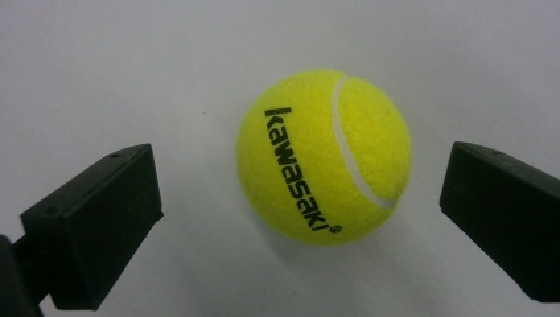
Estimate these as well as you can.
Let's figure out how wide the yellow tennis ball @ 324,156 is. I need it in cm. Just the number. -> 5.8
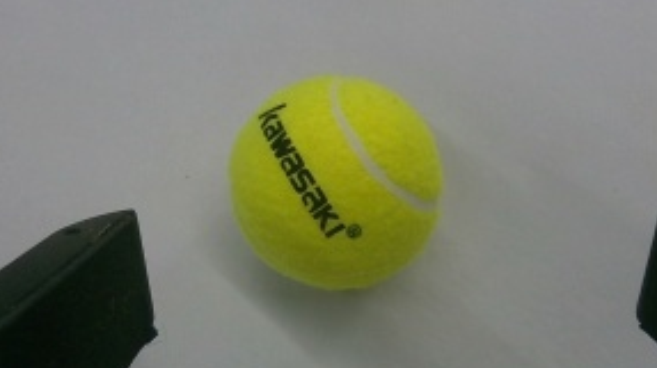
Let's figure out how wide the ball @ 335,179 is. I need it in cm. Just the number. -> 6.0
